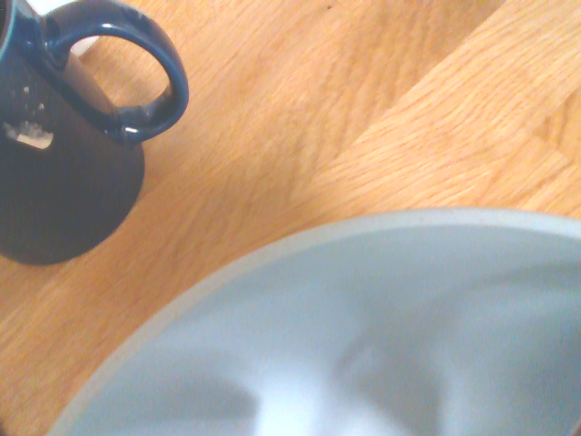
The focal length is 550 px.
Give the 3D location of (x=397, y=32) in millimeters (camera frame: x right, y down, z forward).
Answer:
(51, -87, 267)

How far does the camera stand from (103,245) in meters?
0.252

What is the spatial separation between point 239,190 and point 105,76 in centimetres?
10.4

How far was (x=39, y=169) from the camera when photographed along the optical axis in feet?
0.658

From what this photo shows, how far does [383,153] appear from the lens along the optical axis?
9.57 inches

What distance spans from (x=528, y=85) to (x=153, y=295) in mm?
186

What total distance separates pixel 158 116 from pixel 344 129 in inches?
3.28

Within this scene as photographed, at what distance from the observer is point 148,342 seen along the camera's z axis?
0.415 ft

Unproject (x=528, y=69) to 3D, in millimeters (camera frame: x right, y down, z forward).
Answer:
(105, -63, 245)

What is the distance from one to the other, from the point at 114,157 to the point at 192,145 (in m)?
0.040

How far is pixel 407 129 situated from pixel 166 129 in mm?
107

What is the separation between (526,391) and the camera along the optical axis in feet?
0.586

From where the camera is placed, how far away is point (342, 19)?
27.6 centimetres

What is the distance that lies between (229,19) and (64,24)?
0.369 feet

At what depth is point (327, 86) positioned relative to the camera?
262mm

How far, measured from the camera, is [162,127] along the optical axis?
244 mm

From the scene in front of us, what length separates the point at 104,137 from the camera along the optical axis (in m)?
0.229

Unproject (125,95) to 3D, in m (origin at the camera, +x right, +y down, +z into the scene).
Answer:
(-0.085, -0.060, 0.284)
